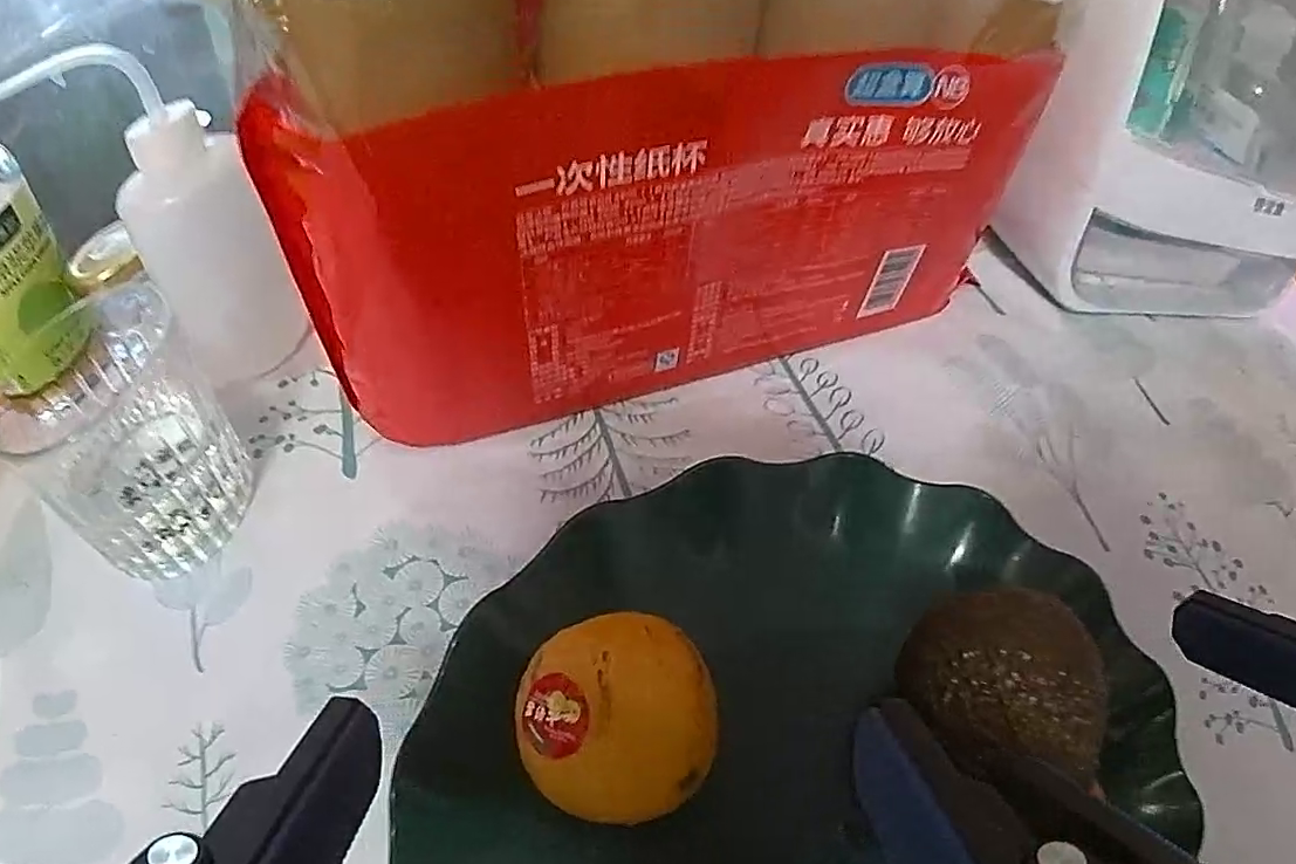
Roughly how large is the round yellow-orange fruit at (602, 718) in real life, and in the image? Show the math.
Real size ≈ 4.8 cm
Edge pixels: (515, 718), (717, 718)
Size in the image = 717 - 515 = 202 px
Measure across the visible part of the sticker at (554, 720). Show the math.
Real size ≈ 2.0 cm
Edge pixels: (554, 673), (554, 758)
Size in the image = 758 - 673 = 85 px
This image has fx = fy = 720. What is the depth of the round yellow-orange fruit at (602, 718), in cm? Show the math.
Depth = focal length * real size / size in the image = 720 * 4.8 / 202 = 17.1 cm
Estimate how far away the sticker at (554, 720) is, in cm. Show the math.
Depth = focal length * real size / size in the image = 720 * 2.0 / 85 = 16.9 cm
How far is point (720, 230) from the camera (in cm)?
21.2
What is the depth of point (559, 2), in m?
0.148
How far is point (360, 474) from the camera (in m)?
0.266
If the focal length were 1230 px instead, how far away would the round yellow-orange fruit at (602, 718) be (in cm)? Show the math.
Depth = focal length * real size / size in the image = 1230 * 4.8 / 202 = 29.2 cm
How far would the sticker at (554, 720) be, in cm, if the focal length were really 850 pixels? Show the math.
Depth = focal length * real size / size in the image = 850 * 2.0 / 85 = 20.0 cm
